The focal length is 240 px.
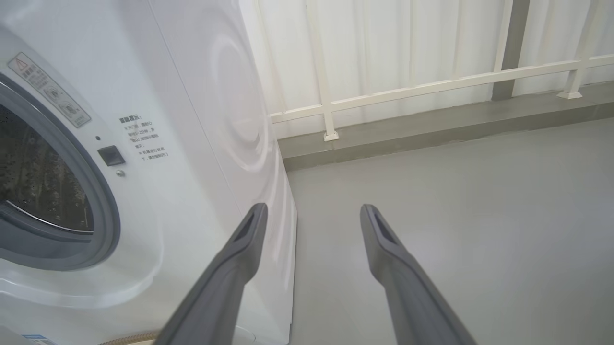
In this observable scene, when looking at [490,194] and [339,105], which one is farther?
[339,105]

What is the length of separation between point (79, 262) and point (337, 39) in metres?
1.136

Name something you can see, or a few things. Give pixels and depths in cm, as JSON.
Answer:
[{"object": "small dark latch socket", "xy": [111, 155], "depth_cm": 25.9}, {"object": "cream railing", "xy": [431, 86], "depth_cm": 107.1}]

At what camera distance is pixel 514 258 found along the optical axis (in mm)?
544

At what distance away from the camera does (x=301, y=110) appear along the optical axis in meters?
1.122

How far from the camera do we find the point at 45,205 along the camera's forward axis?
0.460 m

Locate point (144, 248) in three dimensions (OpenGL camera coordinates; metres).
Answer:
(-0.235, -0.084, -0.339)

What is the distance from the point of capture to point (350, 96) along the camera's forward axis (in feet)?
3.766

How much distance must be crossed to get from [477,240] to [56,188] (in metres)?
1.035

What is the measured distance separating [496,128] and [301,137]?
900 mm

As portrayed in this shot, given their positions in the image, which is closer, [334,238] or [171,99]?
[171,99]

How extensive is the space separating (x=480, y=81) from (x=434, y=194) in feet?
2.240

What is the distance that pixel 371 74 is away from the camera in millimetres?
1091

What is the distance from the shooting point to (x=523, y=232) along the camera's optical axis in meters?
0.596

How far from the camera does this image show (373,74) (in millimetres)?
1093

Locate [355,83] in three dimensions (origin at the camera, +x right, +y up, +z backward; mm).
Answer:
(234, 514, -1118)

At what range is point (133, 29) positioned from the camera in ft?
0.617

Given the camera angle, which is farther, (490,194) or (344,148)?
(344,148)
